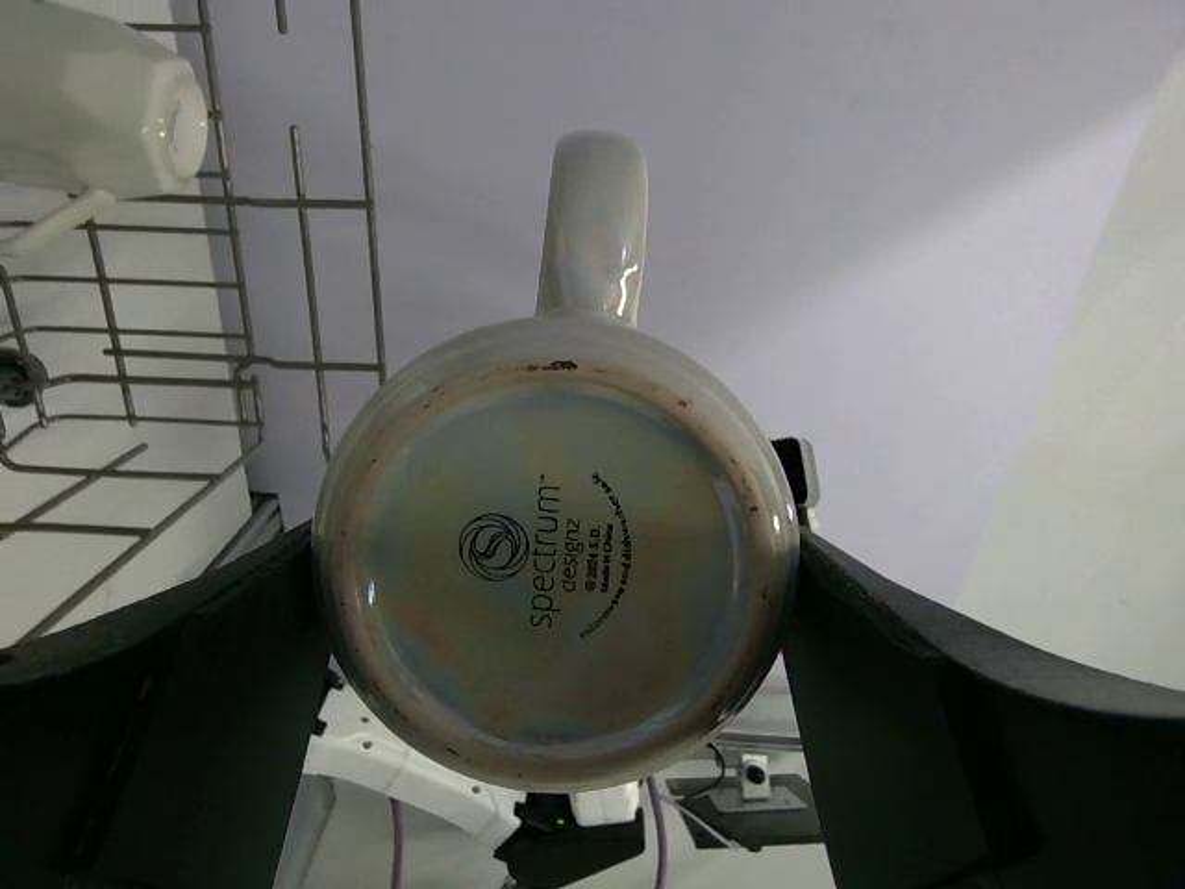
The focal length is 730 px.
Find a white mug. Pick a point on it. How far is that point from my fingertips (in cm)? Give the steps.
Where the fingertips would meet: at (561, 535), depth ≈ 14.9 cm
White mug: at (558, 532), depth ≈ 11.3 cm
Ahead = object depth − fingertip depth = 11.3 − 14.9 = -3.6 cm
Right of the fingertips ≈ 0.1 cm
Down from the fingertips ≈ -0.5 cm
Distance = √(ahead² + right² + down²) = √((-3.6)² + 0.1² + (-0.5)²) = 3.6 cm
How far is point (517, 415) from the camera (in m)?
0.109
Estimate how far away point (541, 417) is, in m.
0.110
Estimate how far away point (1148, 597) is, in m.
0.996
